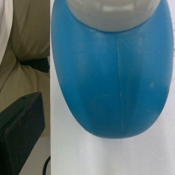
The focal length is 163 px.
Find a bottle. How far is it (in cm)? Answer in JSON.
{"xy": [110, 75], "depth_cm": 5.8}
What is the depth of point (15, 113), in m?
0.071
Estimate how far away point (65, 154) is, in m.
0.209
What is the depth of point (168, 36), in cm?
6.1
